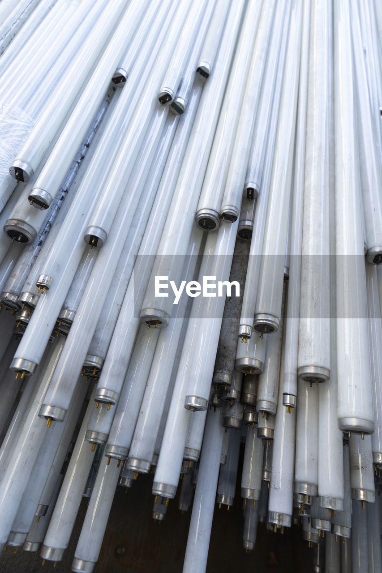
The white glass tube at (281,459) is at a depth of 0.50 meters.
